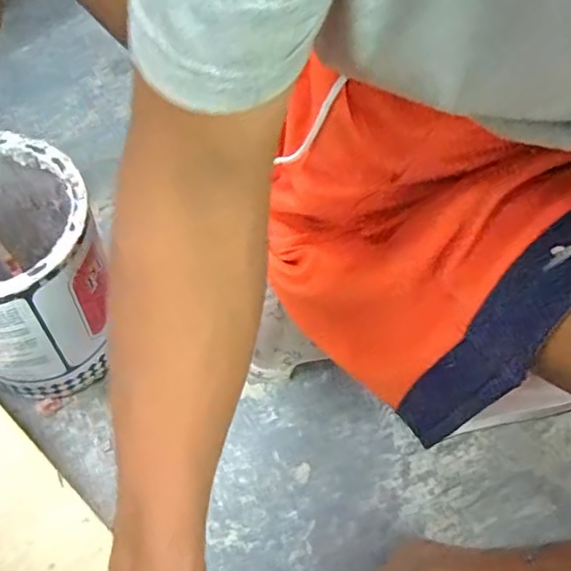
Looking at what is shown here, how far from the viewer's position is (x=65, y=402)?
1.857 ft

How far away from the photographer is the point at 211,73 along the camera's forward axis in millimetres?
229

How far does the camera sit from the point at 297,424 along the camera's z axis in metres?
0.590

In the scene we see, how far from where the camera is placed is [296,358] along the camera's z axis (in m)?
0.591

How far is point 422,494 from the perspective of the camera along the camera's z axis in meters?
0.568

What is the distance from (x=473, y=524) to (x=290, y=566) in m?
0.186

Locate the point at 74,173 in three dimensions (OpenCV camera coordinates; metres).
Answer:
(-0.174, -0.091, 0.464)

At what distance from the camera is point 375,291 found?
403 millimetres

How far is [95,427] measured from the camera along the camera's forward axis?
1.836 ft

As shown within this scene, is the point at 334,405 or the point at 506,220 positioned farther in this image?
the point at 334,405

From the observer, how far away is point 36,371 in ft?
1.672

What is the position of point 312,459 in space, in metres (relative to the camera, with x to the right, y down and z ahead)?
(0.027, 0.178, 0.570)

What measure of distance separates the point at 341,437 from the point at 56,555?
0.978ft

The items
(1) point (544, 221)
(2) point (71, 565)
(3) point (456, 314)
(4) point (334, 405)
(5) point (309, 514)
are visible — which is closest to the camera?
(1) point (544, 221)

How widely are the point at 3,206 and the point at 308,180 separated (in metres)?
0.328

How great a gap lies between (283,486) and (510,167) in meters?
0.361

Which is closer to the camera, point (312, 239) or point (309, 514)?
point (312, 239)

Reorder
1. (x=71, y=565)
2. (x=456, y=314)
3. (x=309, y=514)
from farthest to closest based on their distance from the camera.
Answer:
(x=309, y=514) > (x=71, y=565) > (x=456, y=314)

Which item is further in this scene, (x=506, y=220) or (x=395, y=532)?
(x=395, y=532)

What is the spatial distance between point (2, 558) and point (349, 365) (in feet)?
1.114

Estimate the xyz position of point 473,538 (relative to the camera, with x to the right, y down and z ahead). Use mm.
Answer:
(181, 246, 549)

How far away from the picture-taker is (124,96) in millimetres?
815

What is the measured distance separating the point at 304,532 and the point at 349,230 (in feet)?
0.961
